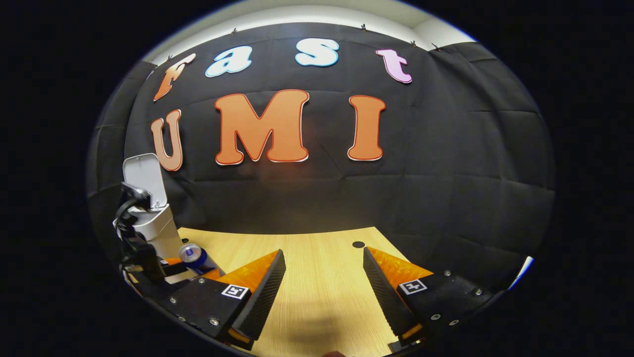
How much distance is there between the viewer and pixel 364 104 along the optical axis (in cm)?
55.9

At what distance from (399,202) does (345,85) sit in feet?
2.183

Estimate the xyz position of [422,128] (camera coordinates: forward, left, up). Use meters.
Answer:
(0.615, -0.523, 0.308)

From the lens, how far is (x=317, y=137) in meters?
0.579

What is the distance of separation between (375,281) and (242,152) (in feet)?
1.998

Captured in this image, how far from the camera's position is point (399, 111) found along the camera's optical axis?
58.6 centimetres

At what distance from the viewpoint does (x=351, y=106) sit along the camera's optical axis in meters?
0.557

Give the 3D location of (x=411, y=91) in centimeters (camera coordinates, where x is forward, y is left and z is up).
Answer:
(56.0, -47.3, 51.9)

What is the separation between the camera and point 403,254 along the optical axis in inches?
30.84

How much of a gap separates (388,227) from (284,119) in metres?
0.788

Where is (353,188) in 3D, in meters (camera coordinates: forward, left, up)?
(0.669, -0.159, -0.028)

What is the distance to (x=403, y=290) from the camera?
0.061 m

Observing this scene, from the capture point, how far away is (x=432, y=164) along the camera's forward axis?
2.110 feet

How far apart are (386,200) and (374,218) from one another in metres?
0.122

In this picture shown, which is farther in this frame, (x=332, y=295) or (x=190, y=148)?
(x=190, y=148)

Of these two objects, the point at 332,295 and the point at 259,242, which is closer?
the point at 332,295

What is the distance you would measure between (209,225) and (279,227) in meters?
0.370

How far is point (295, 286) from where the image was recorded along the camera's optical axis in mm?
387

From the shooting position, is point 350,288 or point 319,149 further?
point 319,149

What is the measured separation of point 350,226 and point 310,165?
1.295ft

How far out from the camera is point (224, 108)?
1.587 feet
